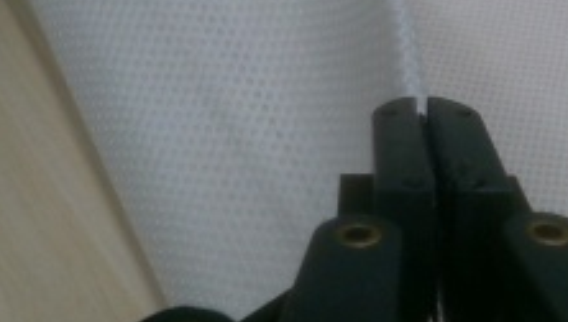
<question>How far into the scene is point [441, 233], counting from the camera? Report lengths in mm.</question>
<answer>86 mm</answer>
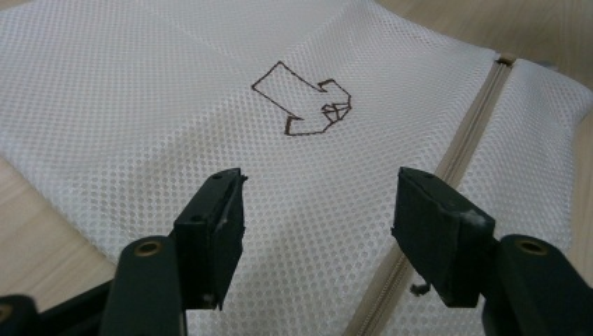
<question>How far into the scene is point [302, 248], counting from the camera? Report lengths in mm.</question>
<answer>150 mm</answer>
